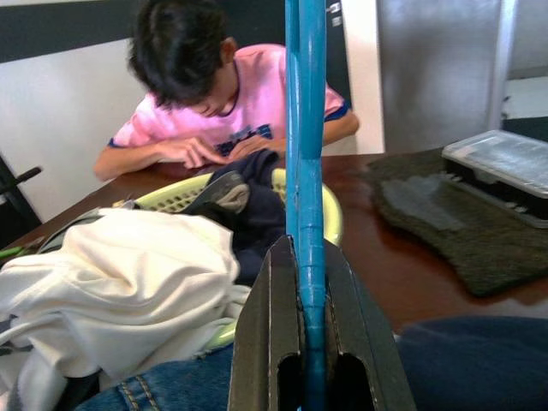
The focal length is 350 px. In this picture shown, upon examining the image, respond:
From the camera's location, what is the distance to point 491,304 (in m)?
0.295

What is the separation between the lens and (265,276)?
0.277ft

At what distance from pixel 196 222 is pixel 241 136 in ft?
1.775

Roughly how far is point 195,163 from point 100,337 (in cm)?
61.7

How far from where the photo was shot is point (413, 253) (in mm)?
371

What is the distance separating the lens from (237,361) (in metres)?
0.066

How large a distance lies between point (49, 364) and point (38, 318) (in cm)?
2.7

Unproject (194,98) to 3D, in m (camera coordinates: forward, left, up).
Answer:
(0.651, 0.152, 0.192)

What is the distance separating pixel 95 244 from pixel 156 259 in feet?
0.158

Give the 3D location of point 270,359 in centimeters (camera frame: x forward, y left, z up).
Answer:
(6.4, 0.1, -2.9)

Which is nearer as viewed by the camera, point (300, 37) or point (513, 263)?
point (300, 37)

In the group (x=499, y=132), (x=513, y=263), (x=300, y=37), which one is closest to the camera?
(x=300, y=37)

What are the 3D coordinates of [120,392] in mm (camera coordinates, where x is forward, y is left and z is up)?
(169, 77, -95)

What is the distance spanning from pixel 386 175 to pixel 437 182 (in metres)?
0.073

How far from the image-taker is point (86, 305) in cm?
20.2

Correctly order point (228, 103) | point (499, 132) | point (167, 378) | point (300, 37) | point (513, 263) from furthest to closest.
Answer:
point (228, 103)
point (499, 132)
point (513, 263)
point (167, 378)
point (300, 37)

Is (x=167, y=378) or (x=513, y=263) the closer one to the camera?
(x=167, y=378)

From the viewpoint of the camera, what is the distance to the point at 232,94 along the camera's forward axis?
77.7cm

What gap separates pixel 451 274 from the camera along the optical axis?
334mm

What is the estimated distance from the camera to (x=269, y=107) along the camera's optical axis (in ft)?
2.625

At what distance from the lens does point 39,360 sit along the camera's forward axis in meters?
0.199

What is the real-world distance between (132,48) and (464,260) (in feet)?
2.008
